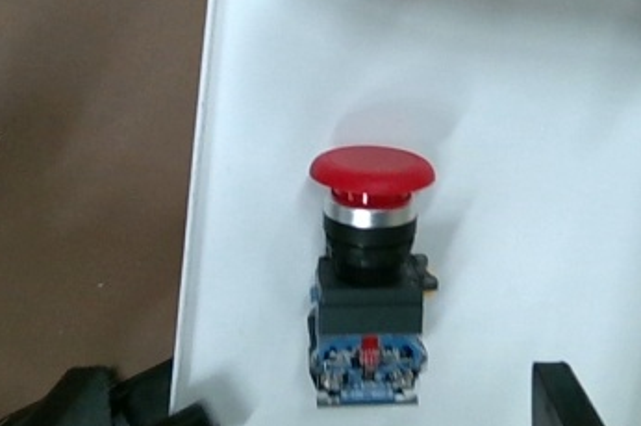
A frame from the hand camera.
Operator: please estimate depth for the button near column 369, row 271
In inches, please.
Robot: 9 in
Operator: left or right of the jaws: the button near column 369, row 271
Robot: right
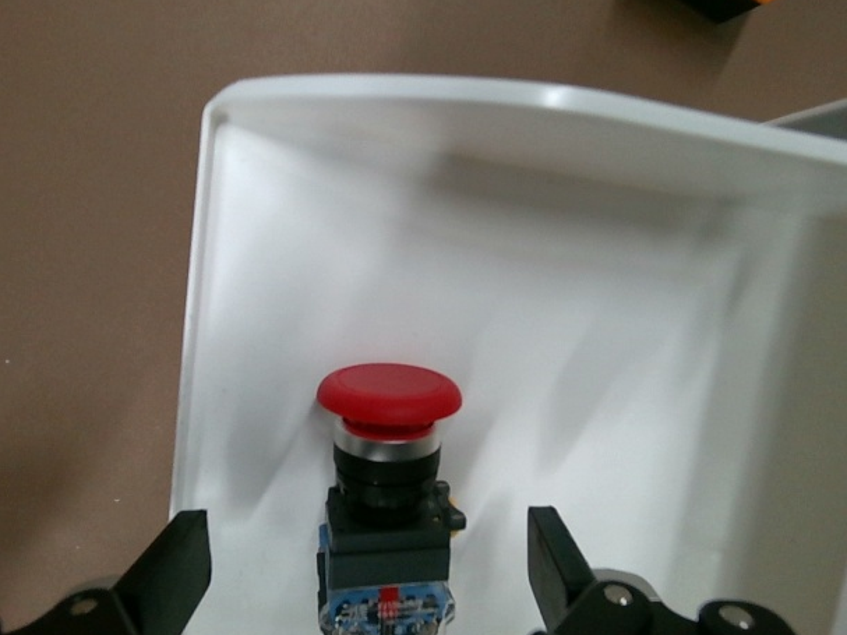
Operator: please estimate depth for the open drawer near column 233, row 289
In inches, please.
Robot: 6 in
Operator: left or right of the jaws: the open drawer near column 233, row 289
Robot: left
